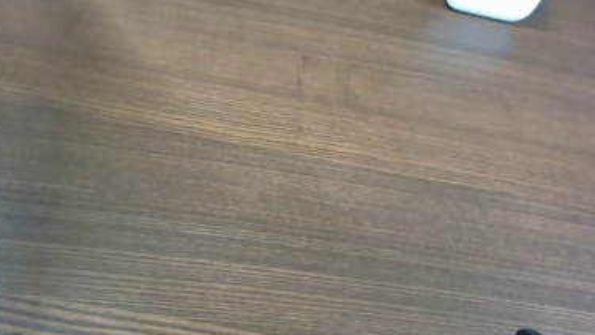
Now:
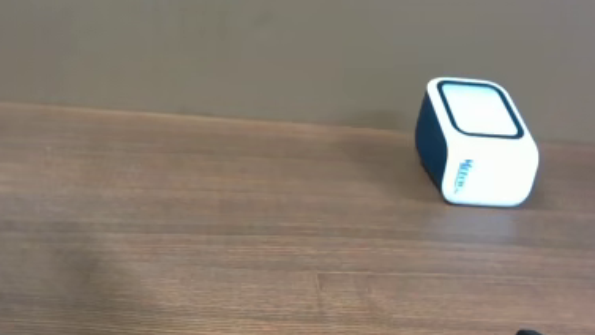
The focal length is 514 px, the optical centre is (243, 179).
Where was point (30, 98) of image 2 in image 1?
out of view
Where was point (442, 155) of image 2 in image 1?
out of view
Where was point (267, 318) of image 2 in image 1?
[245, 87]
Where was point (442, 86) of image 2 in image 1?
out of view
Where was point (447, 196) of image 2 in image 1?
[450, 1]
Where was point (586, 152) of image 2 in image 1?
out of view
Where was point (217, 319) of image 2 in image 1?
[196, 82]
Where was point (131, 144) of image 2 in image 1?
out of view
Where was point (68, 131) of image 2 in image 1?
out of view
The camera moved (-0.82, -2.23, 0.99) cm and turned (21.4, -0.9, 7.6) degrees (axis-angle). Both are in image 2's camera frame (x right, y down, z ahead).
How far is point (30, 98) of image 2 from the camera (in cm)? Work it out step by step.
In image 1: out of view, so can't triangulate
Estimated depth ≈ 60.5 cm
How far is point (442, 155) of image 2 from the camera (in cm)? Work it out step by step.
In image 1: out of view, so can't triangulate
Estimated depth ≈ 48.2 cm
